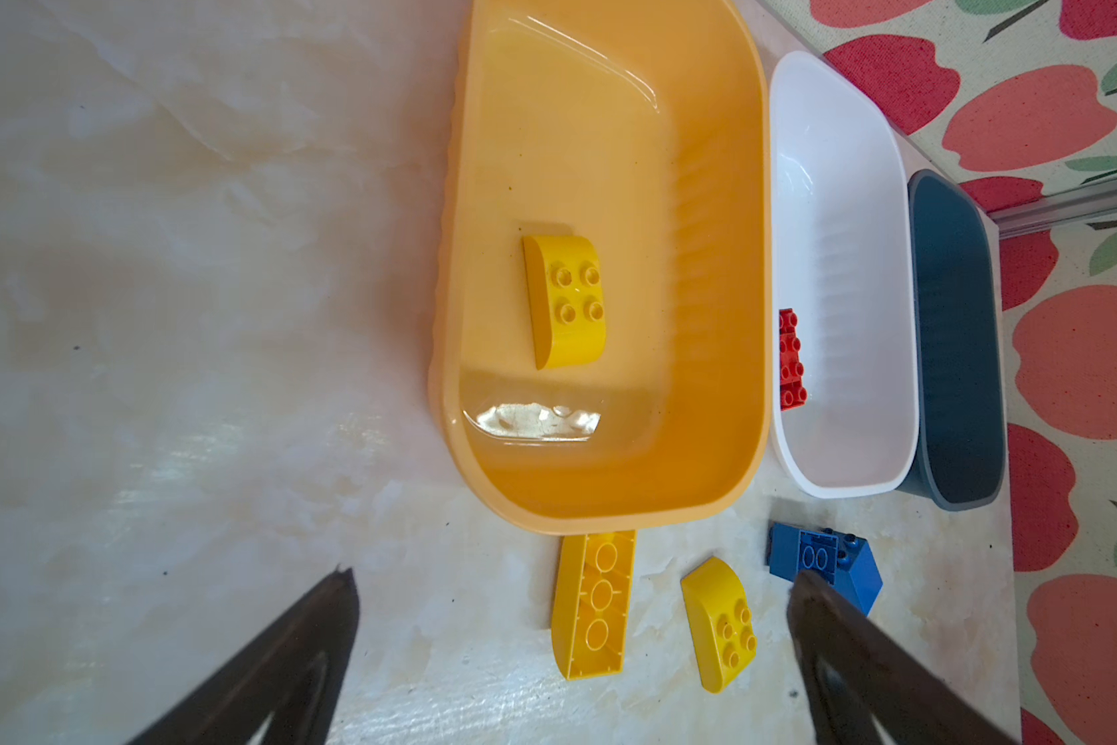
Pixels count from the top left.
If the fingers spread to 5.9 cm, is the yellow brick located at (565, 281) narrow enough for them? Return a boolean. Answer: True
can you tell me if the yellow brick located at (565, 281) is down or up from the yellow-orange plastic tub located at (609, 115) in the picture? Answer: Down.
